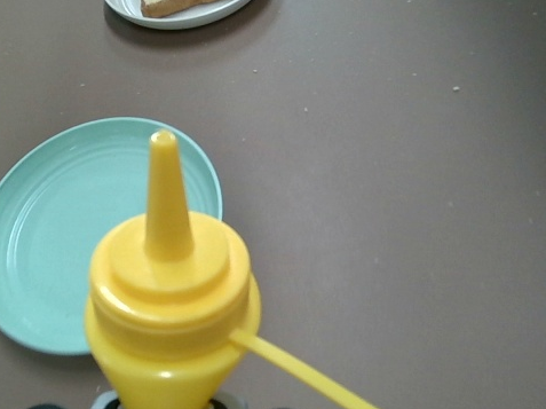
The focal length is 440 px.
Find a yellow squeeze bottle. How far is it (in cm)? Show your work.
Location: (173, 282)
Opposite edges: (90, 274), (244, 351)
Apparent size = sqrt((244 - 90)^2 + (351 - 274)^2) = 172 px
Real size ≈ 4.1 cm
Depth = focal length * real size / apparent size = 440 * 4.1 / 172 = 10.5 cm
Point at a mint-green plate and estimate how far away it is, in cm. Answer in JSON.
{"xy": [78, 185], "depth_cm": 37.9}
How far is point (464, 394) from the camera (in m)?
0.262
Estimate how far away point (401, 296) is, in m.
0.296
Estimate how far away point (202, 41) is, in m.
0.451
